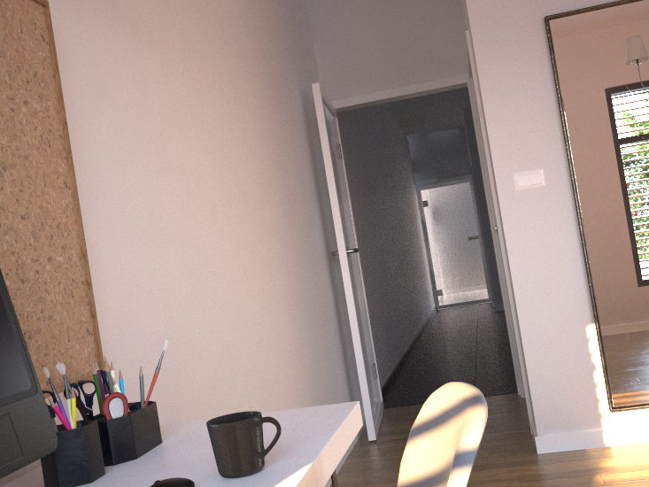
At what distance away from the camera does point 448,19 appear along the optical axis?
5210mm

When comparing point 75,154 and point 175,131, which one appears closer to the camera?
point 75,154

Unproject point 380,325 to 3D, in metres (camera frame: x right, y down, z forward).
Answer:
(0.45, 0.66, 6.34)

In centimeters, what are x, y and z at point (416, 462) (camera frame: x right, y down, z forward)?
(12, 28, 99)

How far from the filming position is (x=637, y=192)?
3599mm

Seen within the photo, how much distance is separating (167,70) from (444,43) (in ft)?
10.1

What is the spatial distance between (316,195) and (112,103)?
259 centimetres

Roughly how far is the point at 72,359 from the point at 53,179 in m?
0.38

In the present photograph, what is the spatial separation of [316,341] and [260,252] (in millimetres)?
904

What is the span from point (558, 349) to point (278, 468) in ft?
9.20

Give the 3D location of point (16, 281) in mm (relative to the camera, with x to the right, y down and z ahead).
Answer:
(-566, 69, 1434)

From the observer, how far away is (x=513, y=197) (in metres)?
3.72

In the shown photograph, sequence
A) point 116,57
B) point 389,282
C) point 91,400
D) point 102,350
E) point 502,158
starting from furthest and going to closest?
point 389,282
point 502,158
point 116,57
point 102,350
point 91,400

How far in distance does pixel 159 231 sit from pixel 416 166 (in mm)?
11130

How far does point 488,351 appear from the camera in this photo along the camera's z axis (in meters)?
7.26

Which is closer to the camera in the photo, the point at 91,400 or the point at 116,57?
the point at 91,400

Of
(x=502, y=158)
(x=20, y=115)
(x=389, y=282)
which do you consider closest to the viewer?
(x=20, y=115)

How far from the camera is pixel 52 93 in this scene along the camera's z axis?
1.68 m

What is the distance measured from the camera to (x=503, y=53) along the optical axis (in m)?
3.72

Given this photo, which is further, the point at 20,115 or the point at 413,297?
the point at 413,297

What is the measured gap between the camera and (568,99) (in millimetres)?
3656

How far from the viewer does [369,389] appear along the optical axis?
466 cm

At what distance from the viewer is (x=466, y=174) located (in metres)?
13.0
